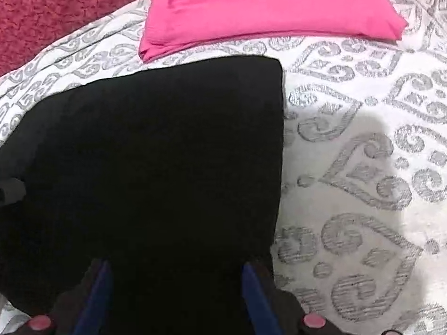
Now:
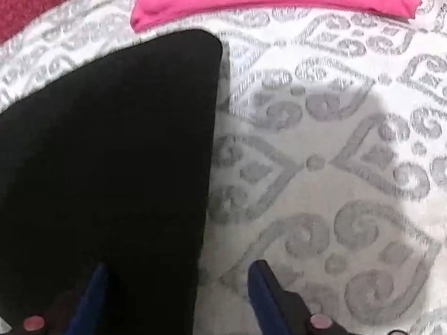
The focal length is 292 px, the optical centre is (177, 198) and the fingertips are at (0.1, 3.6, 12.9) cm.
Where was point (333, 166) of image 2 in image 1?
[321, 183]
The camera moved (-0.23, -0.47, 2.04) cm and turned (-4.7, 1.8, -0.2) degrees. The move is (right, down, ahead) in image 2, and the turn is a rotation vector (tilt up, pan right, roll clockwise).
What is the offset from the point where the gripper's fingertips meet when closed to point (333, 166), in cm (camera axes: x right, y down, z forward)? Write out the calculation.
In image 1: (321, 183)
Lens distortion: too large to triangulate
Estimated depth ≈ 13.4 cm
Right of the camera ≈ 8.0 cm
Down from the camera ≈ -1.6 cm
From the fingertips = (right, down, depth) - fingertips = (8.0, -1.6, 13.4) - (0.1, 3.6, 12.9) = (7.9, -5.2, 0.5) cm
Would the fingertips close on that exact spot? no
